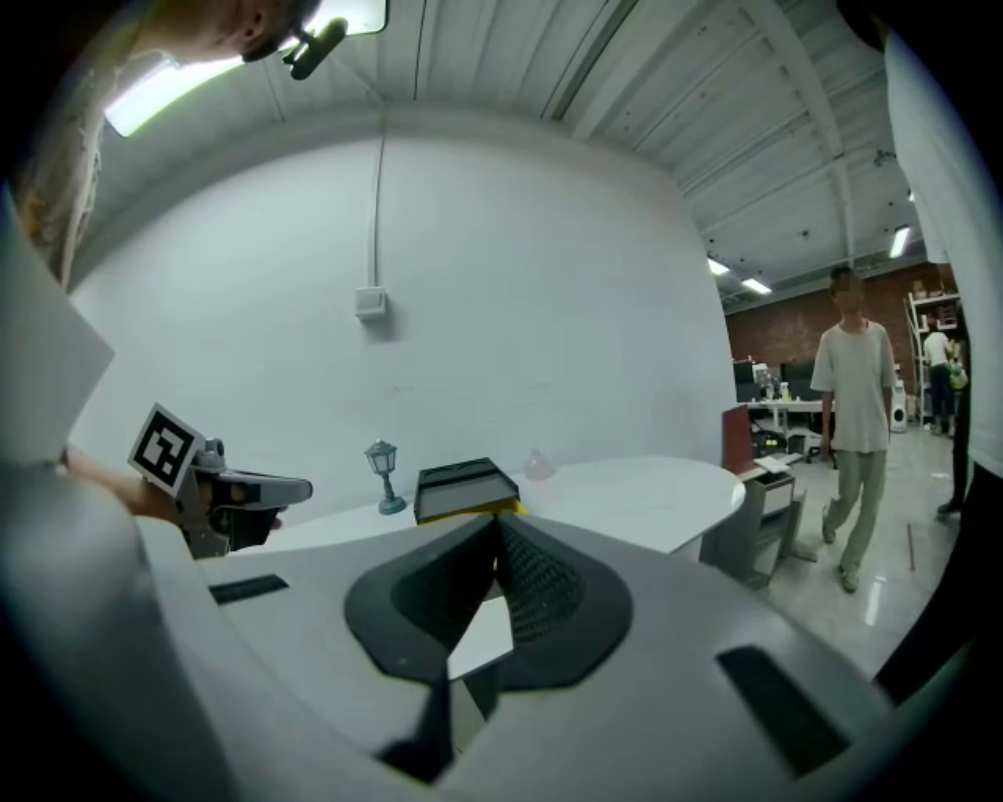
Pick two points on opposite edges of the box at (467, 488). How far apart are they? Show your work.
Actual size ~ 22.5 cm
Edge pixels: (414, 497), (514, 482)
Size in the image = sqrt((514 - 414)**2 + (497 - 482)**2) = 101 px
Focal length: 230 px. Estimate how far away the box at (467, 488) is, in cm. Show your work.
Distance from the camera = focal length * actual size / size in the image = 230 * 22.5 / 101 = 51.2 cm
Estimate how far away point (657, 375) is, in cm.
95.6
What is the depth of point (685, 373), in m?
1.025
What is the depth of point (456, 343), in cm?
71.6
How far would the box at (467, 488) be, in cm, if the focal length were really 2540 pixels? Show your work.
Distance from the camera = focal length * actual size / size in the image = 2540 * 22.5 / 101 = 565.8 cm
